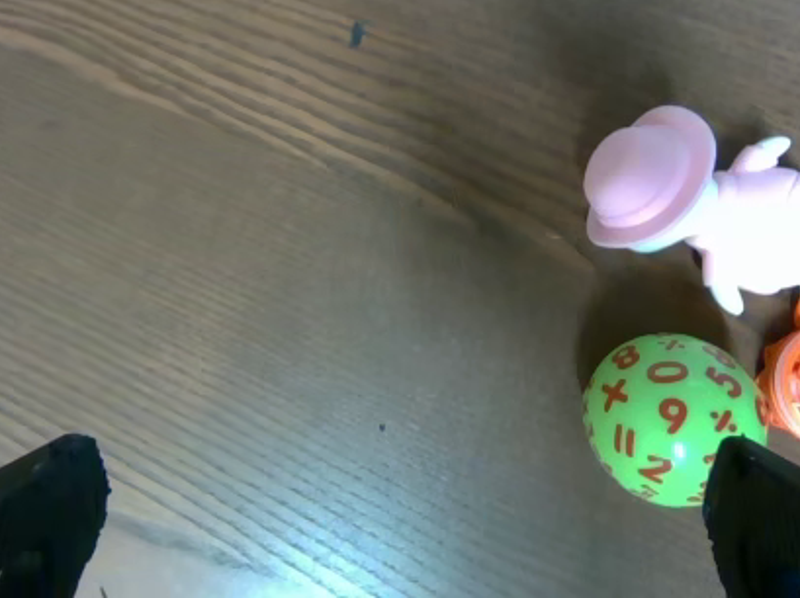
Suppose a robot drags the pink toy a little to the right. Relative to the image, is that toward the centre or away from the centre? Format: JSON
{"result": "away from the centre"}

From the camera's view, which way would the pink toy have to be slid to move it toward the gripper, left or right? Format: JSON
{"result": "left"}

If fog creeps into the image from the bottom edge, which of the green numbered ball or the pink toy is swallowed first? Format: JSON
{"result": "the green numbered ball"}

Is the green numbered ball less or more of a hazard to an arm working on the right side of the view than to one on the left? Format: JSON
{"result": "more"}

